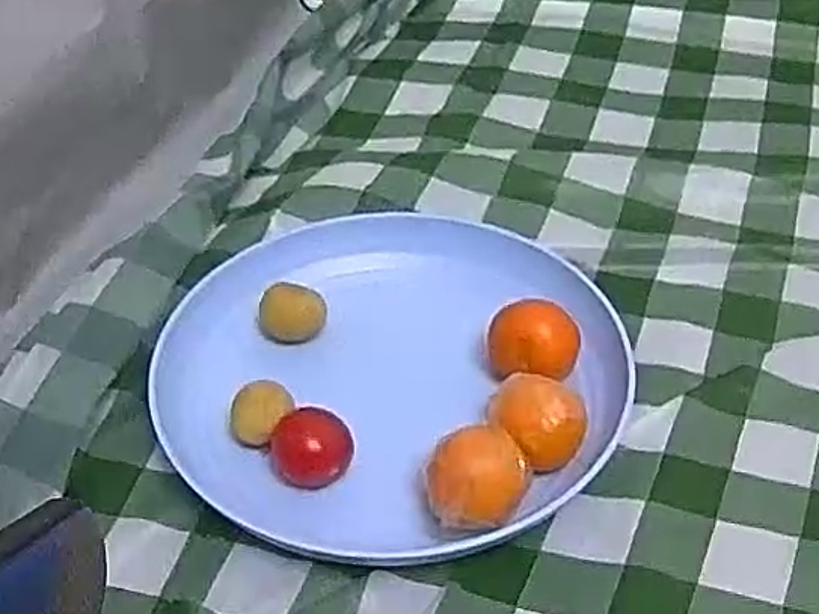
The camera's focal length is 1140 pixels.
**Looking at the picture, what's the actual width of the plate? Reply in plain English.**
Around 0.196 m, I'd say.

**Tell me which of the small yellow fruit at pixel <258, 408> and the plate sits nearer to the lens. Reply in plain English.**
Looks like the small yellow fruit.

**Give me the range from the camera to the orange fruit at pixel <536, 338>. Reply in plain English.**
Roughly 0.462 m from the viewpoint.

